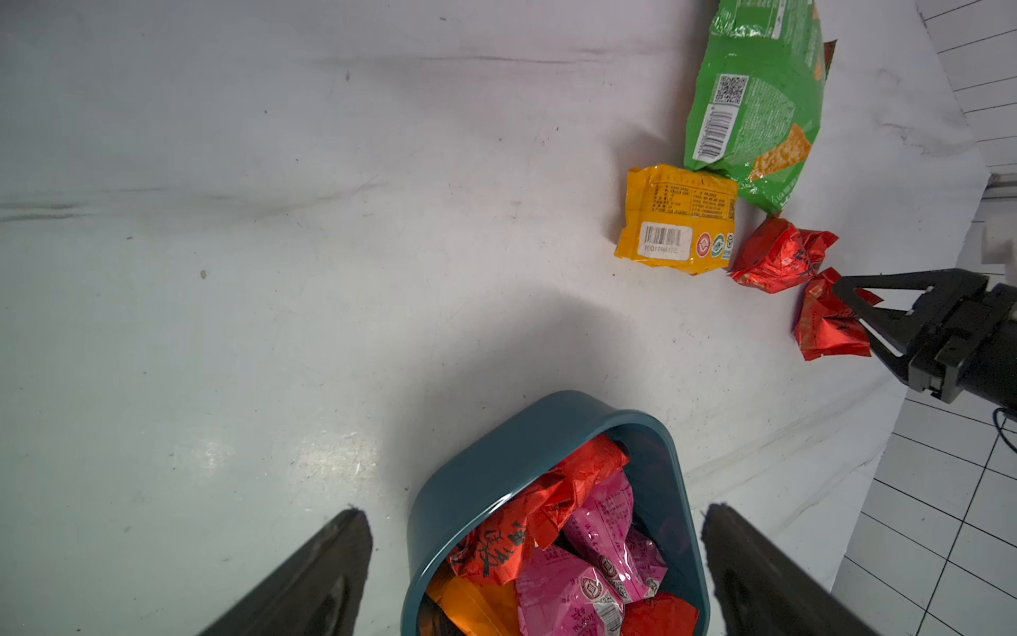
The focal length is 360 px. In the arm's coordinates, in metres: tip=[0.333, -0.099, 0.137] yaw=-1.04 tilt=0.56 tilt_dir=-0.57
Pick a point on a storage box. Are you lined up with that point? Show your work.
Storage box: at (494, 462)
Going straight down, the gripper lands at: (413, 371)
Gap right in the picture ≈ 0.030 m
Gap up in the picture ≈ -0.040 m
Picture right, in the arm's axes = (cos(yaw), sin(yaw)) = (cos(-1.04), sin(-1.04)) = (0.506, -0.862)
Picture up, in the arm's axes = (-sin(yaw), cos(yaw)) = (0.862, 0.506)
Move = gap right × picture right + gap up × picture up = 0.030 × (0.506, -0.862) + (-0.040) × (0.862, 0.506) = (-0.019, -0.046) m
Target = tip + move = (0.333, -0.099) + (-0.019, -0.046) = (0.314, -0.145) m
Distance to move = √((-0.019)² + (-0.046)²) = 0.050 m
Lined up (within 0.02 m)? 0.050 ≥ 0.02, so no
